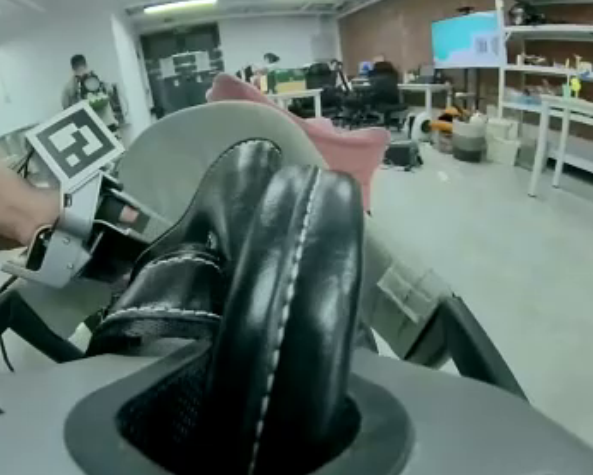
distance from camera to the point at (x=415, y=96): 4071 millimetres.
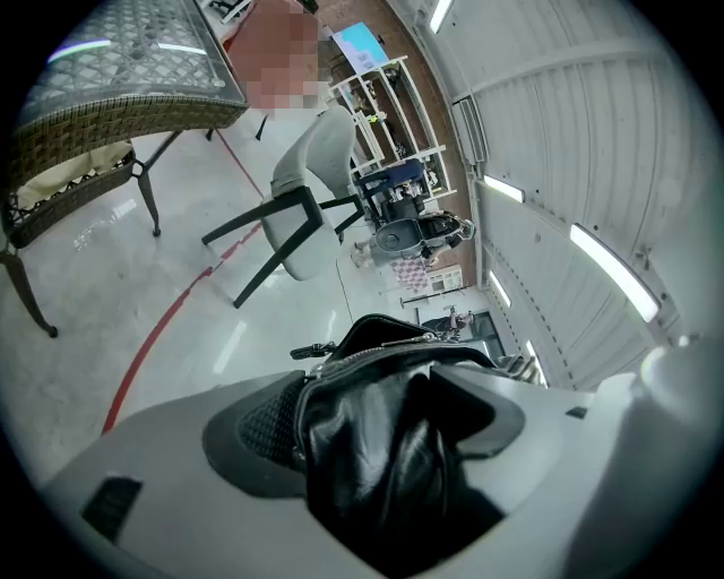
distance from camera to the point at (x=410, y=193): 3442 millimetres.
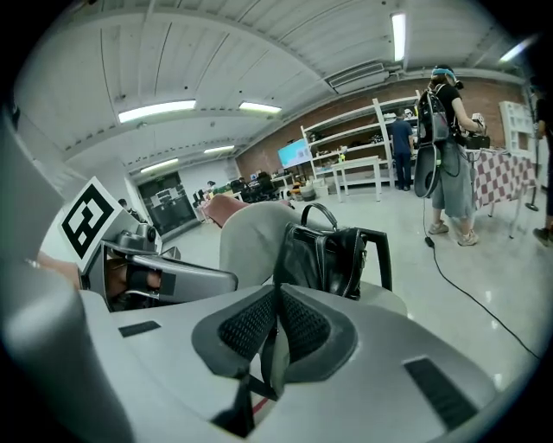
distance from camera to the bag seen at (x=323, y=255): 264 millimetres.
